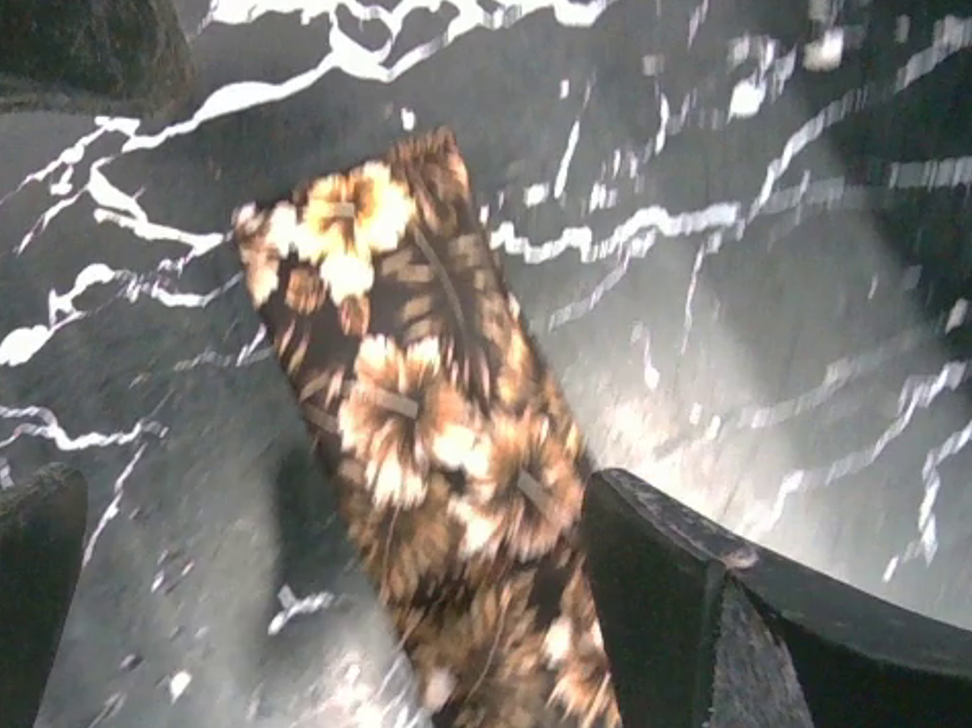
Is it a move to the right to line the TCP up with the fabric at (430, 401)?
Yes.

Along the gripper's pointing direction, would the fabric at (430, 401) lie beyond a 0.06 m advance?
No.

